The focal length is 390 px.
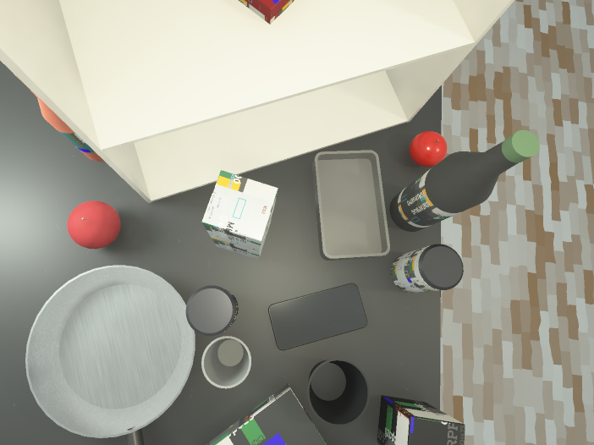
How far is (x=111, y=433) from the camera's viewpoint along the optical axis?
21.19 inches

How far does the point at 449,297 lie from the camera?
151.0cm

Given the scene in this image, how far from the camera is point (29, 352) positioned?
54.6 cm

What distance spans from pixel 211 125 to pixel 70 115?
0.341 metres

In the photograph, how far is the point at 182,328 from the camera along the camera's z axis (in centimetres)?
60.6

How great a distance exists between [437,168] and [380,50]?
6.77 inches

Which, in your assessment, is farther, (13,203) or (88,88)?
(13,203)

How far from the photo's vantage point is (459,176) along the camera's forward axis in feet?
1.608

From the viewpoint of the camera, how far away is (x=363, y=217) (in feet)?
2.251

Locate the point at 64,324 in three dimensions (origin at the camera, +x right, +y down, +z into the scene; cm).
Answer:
(-36.3, 15.9, 59.3)

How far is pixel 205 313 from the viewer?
1.672 feet

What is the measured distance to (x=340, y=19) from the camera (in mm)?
498

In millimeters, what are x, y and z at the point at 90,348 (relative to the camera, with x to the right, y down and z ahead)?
(-321, 196, 592)

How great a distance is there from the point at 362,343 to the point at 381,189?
259mm

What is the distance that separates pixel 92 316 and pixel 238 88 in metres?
0.424

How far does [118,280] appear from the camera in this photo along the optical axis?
607mm

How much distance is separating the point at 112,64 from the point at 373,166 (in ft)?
1.457

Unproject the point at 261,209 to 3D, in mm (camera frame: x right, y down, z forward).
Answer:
(-42, -16, 463)

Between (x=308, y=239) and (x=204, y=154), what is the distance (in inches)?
9.31
